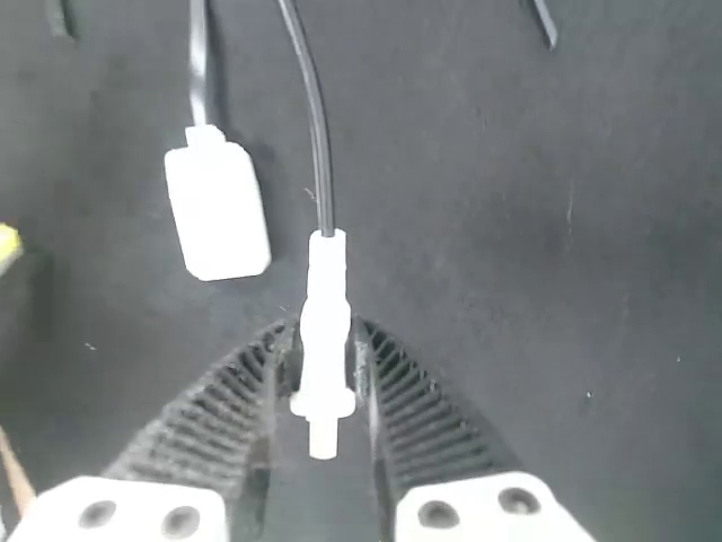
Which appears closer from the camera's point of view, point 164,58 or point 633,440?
point 164,58

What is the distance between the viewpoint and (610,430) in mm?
235

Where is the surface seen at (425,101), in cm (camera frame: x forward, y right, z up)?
(21.1, 2.9, 6.7)

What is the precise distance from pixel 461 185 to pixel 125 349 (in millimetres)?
168

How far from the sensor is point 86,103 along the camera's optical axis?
215 mm

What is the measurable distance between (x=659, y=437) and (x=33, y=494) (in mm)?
299

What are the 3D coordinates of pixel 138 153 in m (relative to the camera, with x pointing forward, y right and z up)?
(0.219, -0.092, 0.047)

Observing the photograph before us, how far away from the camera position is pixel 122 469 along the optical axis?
0.082 metres

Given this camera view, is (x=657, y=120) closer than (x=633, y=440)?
Yes

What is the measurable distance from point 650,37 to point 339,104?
0.126 metres

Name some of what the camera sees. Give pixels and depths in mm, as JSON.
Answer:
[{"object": "white plug", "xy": [324, 272], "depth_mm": 128}]

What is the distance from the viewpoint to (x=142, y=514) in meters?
0.073

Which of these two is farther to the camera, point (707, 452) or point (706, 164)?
point (707, 452)

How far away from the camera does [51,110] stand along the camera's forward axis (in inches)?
8.52

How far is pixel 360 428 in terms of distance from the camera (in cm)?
23.8

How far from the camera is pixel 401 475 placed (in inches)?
3.25

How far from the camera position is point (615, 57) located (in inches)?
8.08

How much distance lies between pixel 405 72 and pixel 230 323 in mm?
132
